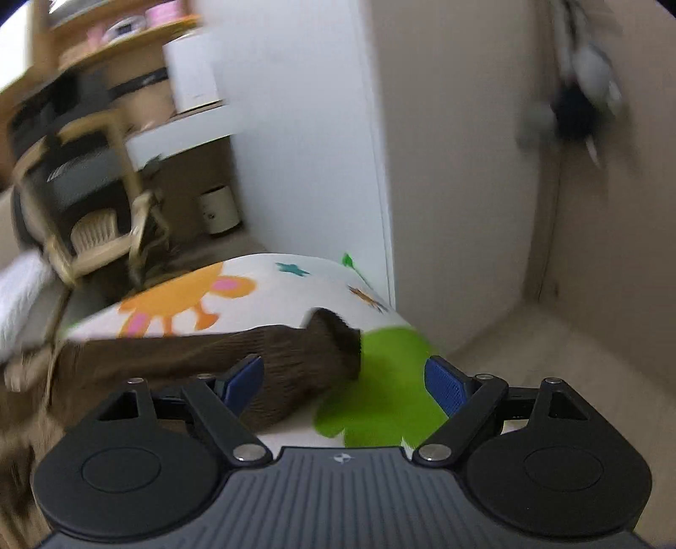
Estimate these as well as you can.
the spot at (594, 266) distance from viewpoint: 638 millimeters.
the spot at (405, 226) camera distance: 534 millimeters.
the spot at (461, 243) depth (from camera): 622 millimeters.
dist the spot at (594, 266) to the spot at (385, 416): 791 millimeters.
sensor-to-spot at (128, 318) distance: 303 millimeters.
